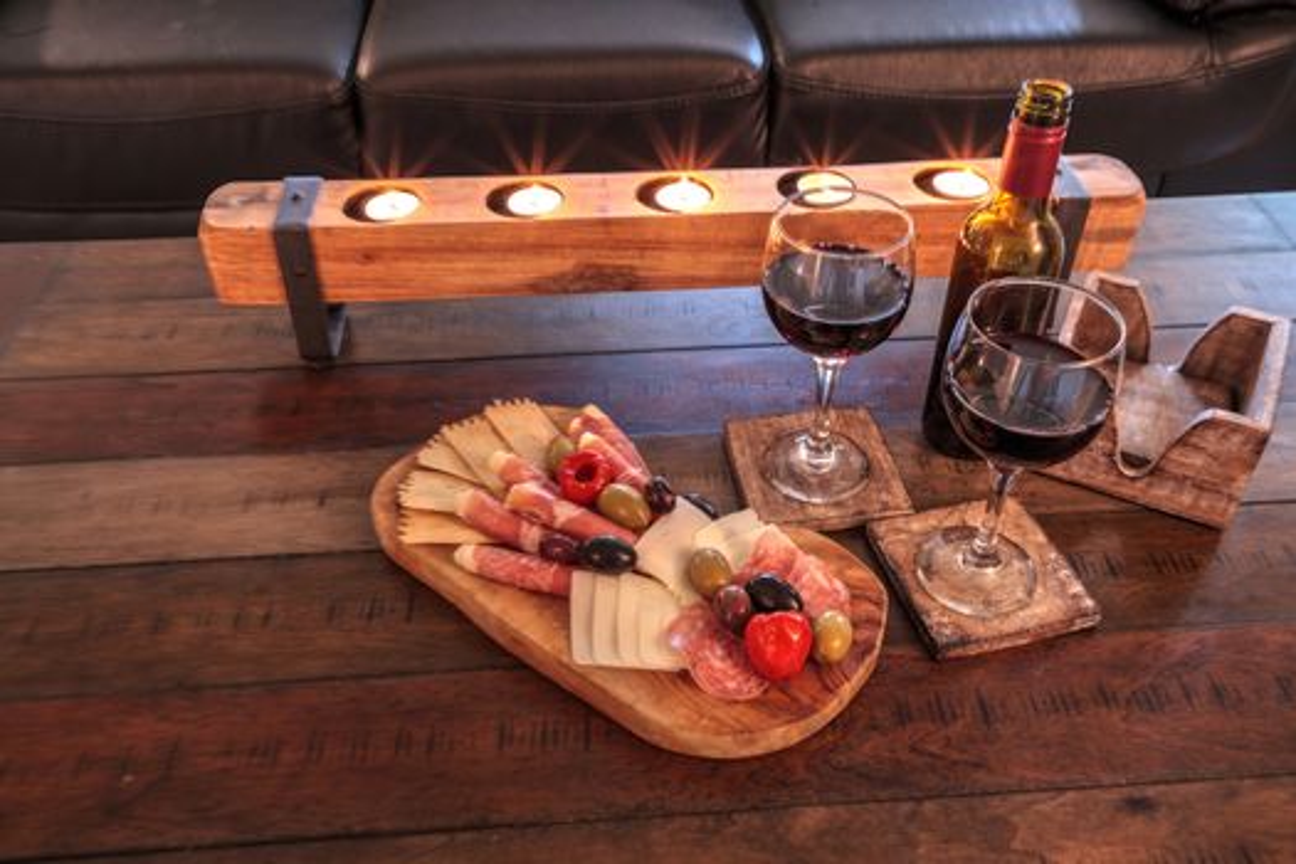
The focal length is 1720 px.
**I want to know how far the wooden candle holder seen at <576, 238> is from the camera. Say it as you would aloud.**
forty-five inches

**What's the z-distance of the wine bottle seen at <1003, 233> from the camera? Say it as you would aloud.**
forty-one inches

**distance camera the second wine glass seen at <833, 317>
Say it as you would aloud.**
forty inches

